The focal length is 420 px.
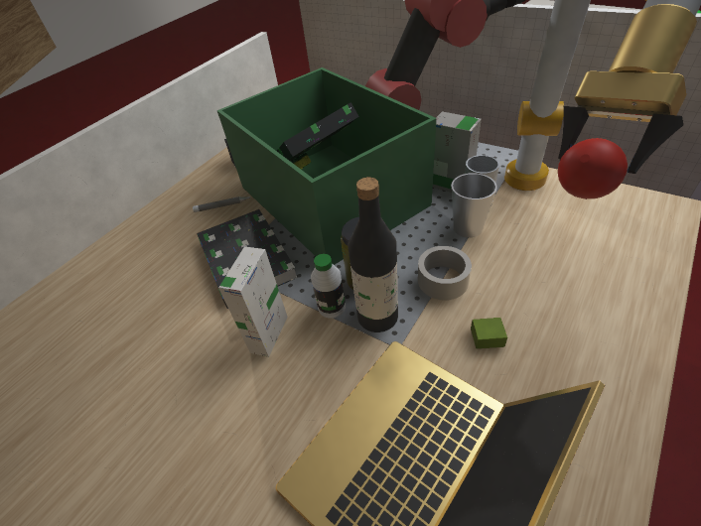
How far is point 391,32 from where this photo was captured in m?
1.27

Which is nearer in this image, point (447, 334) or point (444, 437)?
point (444, 437)

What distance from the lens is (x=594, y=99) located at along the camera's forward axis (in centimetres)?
52.8

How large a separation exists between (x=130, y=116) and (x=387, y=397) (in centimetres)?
88.1

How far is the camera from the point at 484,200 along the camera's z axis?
83.1cm

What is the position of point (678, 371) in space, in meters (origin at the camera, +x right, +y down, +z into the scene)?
(1.098, 0.364, 1.461)

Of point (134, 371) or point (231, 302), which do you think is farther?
point (134, 371)

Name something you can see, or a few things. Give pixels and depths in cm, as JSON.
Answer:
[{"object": "block", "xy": [489, 332], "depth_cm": 71.7}, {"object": "box", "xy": [453, 147], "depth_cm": 94.1}, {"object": "marker", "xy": [218, 203], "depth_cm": 106.7}, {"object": "laptop", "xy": [436, 464], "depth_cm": 59.5}]

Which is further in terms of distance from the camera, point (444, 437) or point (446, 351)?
point (446, 351)

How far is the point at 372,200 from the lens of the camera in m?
0.58

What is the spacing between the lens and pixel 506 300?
79.6 centimetres

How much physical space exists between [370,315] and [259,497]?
32.4cm

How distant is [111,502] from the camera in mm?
608

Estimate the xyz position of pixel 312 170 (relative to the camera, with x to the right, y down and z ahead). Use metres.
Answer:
(-0.104, -0.252, 1.147)

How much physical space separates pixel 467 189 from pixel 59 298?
36.12 inches

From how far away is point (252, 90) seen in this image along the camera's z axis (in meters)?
1.30

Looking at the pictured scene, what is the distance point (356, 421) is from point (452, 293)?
0.30 m

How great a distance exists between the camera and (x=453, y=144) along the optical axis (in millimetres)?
936
